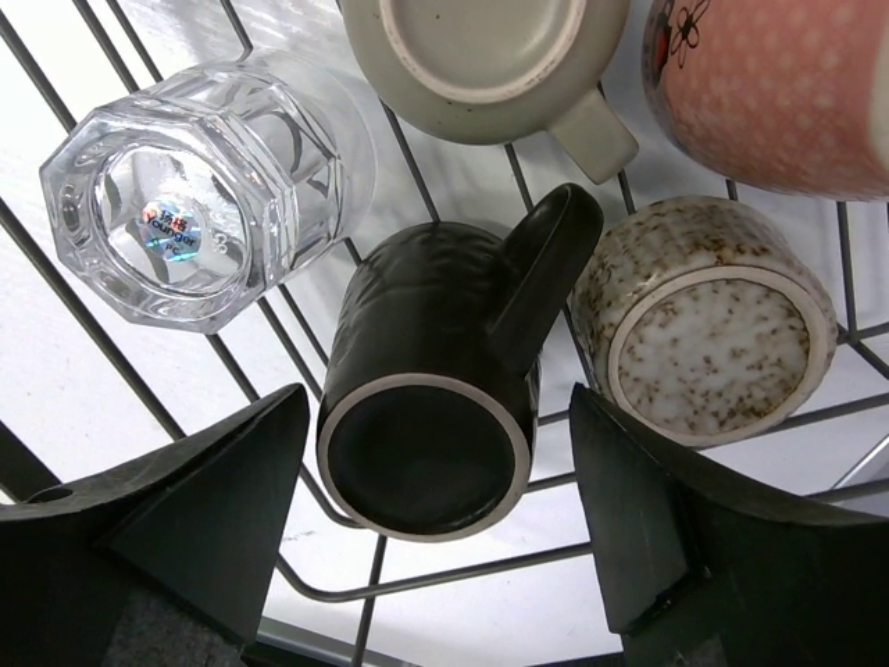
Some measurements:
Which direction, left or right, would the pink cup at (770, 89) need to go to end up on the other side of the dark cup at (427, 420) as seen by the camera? left
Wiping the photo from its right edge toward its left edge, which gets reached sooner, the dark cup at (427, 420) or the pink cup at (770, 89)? the pink cup
